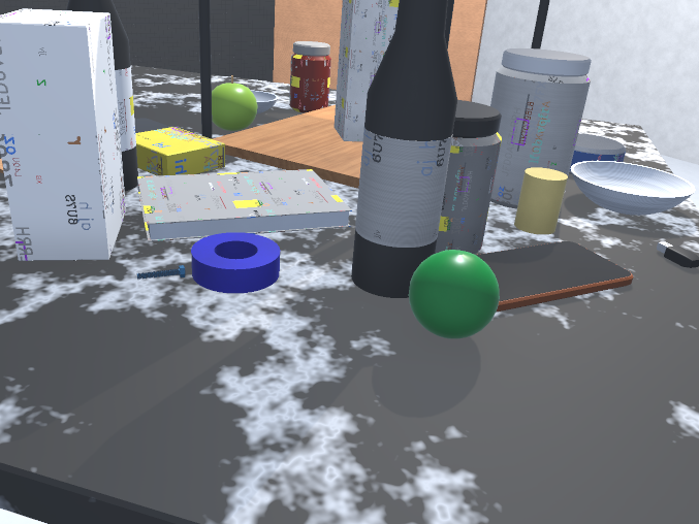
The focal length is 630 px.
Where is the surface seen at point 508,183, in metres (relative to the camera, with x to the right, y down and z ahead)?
(0.158, -0.079, 0.631)

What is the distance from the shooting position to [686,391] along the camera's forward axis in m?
0.378

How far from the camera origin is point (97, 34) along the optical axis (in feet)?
1.429

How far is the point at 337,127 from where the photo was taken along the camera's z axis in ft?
2.714

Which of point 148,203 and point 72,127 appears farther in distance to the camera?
point 148,203

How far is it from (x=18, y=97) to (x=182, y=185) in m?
0.191

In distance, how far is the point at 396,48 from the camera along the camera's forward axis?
1.297 ft

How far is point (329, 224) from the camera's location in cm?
56.0

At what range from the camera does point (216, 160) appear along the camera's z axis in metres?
0.684

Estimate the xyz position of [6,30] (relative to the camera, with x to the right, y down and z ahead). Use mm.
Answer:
(-218, -147, 392)

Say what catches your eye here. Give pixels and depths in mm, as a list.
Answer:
- bolt (163,273): 449 mm
- bowl (630,183): 709 mm
- box (57,130): 424 mm
- cylinder (540,200): 571 mm

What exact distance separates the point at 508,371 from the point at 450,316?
0.158 ft

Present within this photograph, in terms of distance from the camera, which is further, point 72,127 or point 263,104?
point 263,104

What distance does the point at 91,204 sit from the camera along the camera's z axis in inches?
17.73

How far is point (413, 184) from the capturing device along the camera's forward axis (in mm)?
416

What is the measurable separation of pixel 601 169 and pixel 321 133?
0.341 metres

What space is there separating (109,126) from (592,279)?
0.390 meters

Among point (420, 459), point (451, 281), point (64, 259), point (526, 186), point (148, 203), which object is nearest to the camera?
point (420, 459)
